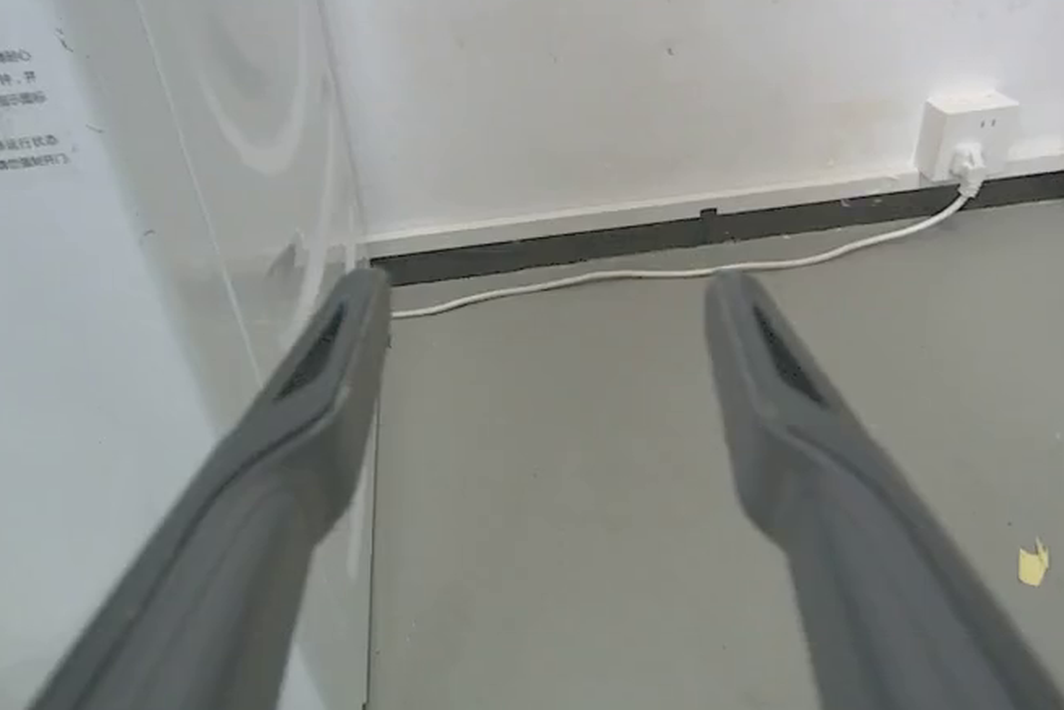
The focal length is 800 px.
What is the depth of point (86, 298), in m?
0.270
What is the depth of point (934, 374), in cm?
74.6
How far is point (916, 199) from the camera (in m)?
0.928
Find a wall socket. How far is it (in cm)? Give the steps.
Pixel: (965, 125)
Edges: (918, 139), (1018, 131)
Size in the image = √((1018 − 918)² + (139 − 131)²) = 100 px
Real size ≈ 10.9 cm
Depth = focal length × real size ÷ size in the image = 800 × 10.9 ÷ 100 = 87.2 cm
